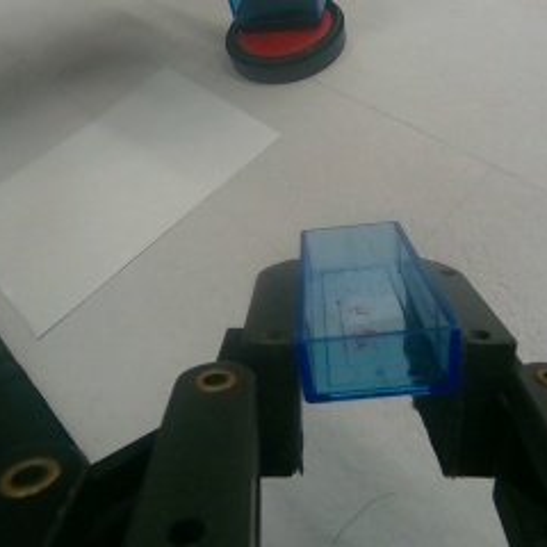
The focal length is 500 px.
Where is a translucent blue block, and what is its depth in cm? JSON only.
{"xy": [377, 347], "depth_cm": 7.6}
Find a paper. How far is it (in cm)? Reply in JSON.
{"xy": [71, 217], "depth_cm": 24.7}
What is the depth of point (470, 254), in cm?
19.7
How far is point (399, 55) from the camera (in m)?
0.27
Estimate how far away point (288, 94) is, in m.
0.27
